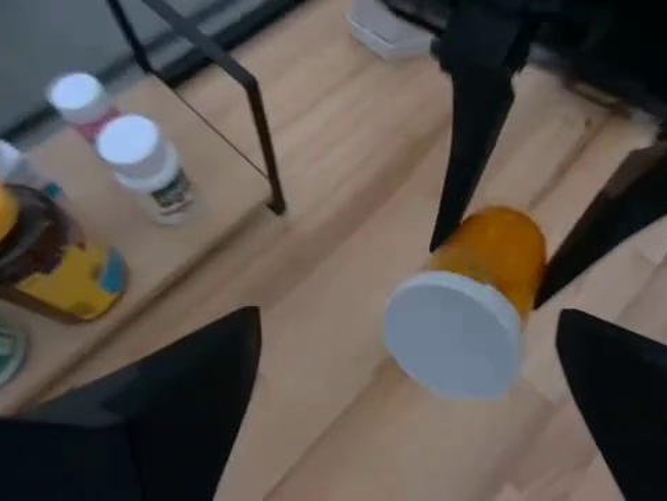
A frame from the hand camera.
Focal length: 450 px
Question: A mislabeled point sits on the small orange pill bottle at (459, 308) although it was supposed to mark the white bottle at (134, 148). Is the mistake an offset to the right or left?
Answer: Right.

Question: Would a rule saying the gripper must be to the right of the white bottle at (134, 148), in the camera's view, be satisfied?
Answer: Yes.

Question: Which would a lidar pulse from the camera bounce back from sooner: the small orange pill bottle at (459, 308) or the white bottle at (134, 148)?
Answer: The small orange pill bottle.

Question: Someone sees this photo directly on a screen. Which half, right or left, should they look at to find the small orange pill bottle at (459, 308)?
Answer: Right.

